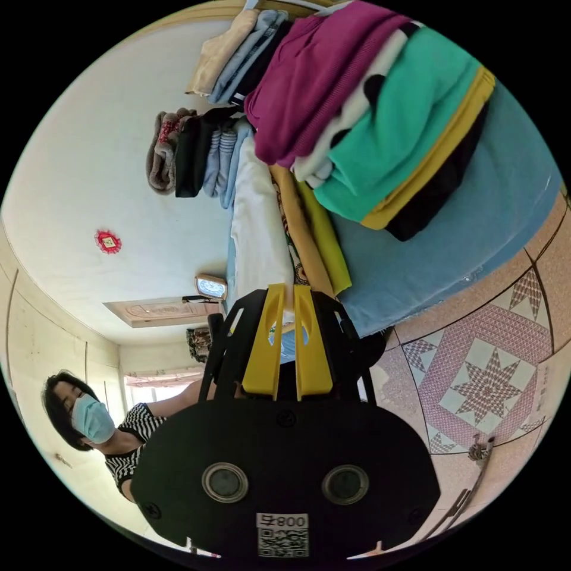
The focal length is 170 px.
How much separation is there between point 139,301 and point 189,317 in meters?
1.135

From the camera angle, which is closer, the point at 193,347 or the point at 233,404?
the point at 233,404

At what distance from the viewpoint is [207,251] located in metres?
1.478

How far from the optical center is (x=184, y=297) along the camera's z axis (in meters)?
2.092

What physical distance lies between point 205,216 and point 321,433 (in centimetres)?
143.4

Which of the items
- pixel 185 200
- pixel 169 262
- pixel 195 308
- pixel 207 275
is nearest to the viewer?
pixel 185 200

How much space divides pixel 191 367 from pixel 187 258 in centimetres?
314.0

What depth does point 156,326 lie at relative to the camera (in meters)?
2.598

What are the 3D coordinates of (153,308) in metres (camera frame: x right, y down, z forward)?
(-2.163, 0.284, 2.162)

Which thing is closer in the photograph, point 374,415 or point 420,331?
point 374,415

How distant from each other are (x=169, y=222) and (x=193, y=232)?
230 millimetres

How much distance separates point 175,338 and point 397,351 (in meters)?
4.212

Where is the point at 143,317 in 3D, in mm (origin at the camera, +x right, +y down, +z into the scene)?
(-2602, 469, 2325)

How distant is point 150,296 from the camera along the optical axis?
178.1 centimetres

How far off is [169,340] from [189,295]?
7.465ft

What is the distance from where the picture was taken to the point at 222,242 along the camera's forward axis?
1446mm

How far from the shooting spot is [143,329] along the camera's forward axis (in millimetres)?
2533

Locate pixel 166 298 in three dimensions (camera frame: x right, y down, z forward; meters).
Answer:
(-1.709, 0.106, 2.001)

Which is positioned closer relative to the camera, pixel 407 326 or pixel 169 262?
pixel 407 326

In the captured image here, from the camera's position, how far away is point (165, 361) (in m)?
3.168

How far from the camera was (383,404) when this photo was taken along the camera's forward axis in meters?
0.850

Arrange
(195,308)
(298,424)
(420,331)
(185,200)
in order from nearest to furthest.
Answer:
(298,424), (420,331), (185,200), (195,308)

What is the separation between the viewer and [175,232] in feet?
3.827
